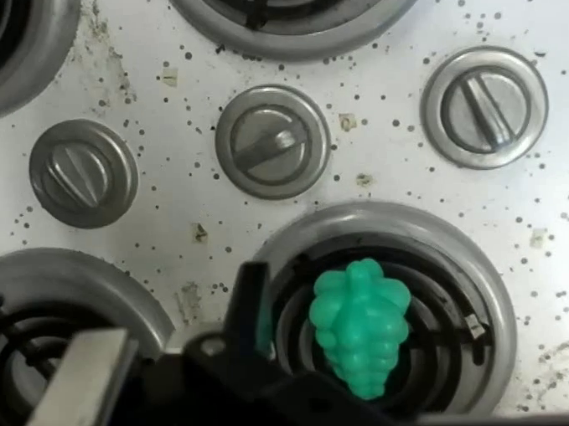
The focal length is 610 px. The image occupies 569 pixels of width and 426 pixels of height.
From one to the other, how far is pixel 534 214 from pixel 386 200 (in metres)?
0.07

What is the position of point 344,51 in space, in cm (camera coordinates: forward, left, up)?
(26.8, -2.7, 7.1)

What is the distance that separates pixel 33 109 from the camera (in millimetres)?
306

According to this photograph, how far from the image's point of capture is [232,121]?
0.940 feet

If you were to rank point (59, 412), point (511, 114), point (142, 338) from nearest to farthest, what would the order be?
point (59, 412) < point (511, 114) < point (142, 338)

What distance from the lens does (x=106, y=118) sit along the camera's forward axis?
0.30 metres

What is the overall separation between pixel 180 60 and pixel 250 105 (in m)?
0.04

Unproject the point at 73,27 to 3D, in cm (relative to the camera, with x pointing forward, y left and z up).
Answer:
(29.1, 9.6, 8.6)

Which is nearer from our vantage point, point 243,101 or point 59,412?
point 59,412

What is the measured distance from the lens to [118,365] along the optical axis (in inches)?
4.27

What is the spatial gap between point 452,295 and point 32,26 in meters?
0.23

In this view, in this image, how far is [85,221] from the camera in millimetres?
315

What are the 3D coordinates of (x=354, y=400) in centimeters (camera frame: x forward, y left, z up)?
(9.1, -1.1, -2.8)

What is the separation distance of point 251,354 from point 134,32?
0.706 ft

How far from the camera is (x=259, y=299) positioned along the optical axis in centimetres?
13.5

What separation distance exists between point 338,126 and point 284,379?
19.7 cm

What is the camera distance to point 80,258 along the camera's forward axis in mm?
322

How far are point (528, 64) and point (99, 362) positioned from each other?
21.8cm

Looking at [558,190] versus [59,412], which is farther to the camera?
[558,190]

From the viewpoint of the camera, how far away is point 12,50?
0.947 feet

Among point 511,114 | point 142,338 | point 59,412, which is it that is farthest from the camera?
point 142,338

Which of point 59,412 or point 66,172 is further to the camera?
point 66,172

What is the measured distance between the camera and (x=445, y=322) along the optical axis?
28.1cm
